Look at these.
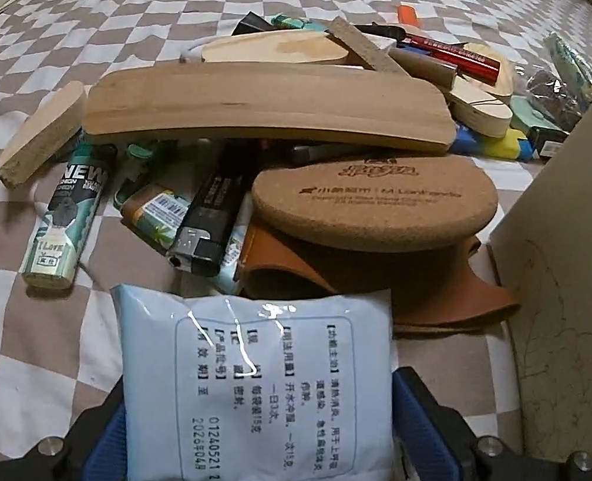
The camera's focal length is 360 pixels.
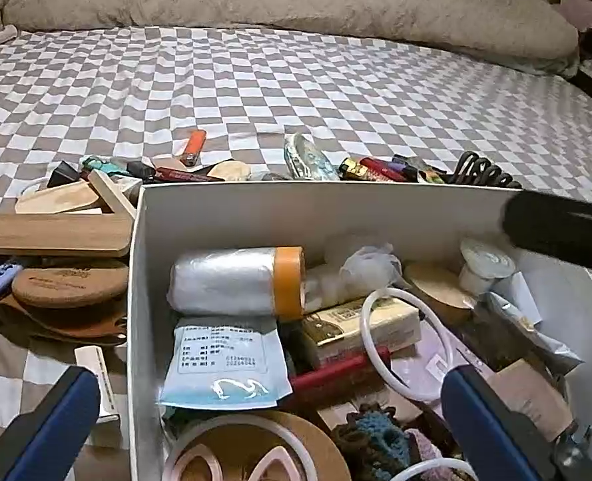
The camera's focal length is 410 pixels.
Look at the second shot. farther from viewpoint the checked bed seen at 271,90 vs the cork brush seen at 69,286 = the checked bed
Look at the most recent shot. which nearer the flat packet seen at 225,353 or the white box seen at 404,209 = the flat packet
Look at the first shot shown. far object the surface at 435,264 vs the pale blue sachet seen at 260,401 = the surface at 435,264
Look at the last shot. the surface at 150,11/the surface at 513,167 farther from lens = the surface at 150,11
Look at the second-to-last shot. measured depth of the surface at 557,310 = 10 cm
